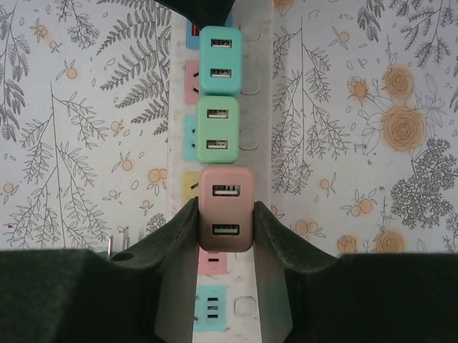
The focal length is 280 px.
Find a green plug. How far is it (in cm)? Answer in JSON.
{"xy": [218, 128], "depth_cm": 16.4}
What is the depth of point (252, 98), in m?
0.212
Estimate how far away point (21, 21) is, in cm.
23.0
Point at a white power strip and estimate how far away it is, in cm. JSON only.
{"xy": [245, 281], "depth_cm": 21.0}
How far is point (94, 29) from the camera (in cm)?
23.4
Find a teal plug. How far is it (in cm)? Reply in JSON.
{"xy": [221, 59], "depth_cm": 16.5}
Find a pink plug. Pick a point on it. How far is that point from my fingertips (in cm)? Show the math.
Where the fingertips would meet: at (227, 206), depth ≈ 14.9 cm
Pink plug: at (225, 204), depth ≈ 12.8 cm
Forward = object depth − fingertip depth = 12.8 − 14.9 = -2.1 cm
Right of the fingertips ≈ 0.0 cm
Down from the fingertips ≈ -0.4 cm
Straight-line distance = √(forward² + right² + down²) = √((-2.1)² + 0.0² + (-0.4)²) = 2.1 cm
